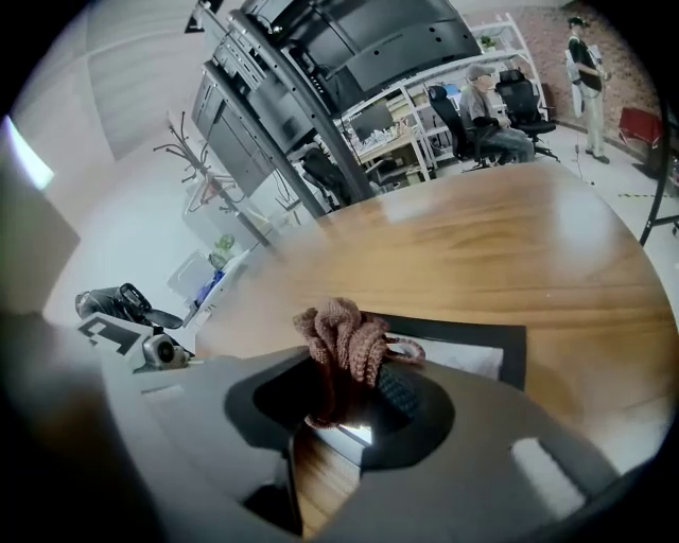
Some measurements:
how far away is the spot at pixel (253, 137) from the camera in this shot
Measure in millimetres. 401 mm
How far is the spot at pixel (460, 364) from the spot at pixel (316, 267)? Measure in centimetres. 26.6 cm
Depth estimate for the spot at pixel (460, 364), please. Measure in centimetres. 8.2 cm
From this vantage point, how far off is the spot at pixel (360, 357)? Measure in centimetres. 7.9 cm
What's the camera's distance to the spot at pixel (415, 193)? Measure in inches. 11.9 in
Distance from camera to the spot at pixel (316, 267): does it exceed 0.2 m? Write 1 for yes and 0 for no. 1
